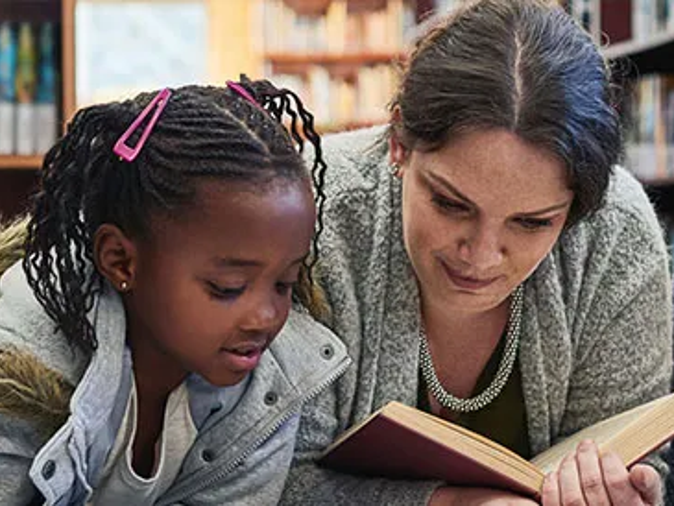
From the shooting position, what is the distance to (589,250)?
5.33 feet

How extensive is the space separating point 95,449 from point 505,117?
489mm

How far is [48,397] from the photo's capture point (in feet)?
4.16

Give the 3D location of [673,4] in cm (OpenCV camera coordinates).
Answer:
(89, -66, 382)

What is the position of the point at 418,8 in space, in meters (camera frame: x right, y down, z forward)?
(0.32, -0.97, 5.75)

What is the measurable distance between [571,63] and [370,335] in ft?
1.20

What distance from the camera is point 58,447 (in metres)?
1.24

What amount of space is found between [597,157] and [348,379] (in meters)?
0.36

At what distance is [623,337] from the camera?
1616mm

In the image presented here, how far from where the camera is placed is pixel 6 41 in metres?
3.42

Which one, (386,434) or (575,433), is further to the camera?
(575,433)

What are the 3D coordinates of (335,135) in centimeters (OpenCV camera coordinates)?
(0, -14, 169)

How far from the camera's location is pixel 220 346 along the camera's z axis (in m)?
1.28

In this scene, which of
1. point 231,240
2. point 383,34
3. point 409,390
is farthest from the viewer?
point 383,34

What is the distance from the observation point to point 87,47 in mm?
8321

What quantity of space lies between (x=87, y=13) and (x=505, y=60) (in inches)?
283

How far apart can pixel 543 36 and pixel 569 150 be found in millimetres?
132

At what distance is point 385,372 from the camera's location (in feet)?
5.17

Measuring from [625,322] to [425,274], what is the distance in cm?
26

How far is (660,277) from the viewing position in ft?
5.35

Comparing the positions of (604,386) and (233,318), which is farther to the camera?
(604,386)

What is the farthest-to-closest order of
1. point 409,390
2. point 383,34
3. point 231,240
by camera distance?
point 383,34
point 409,390
point 231,240
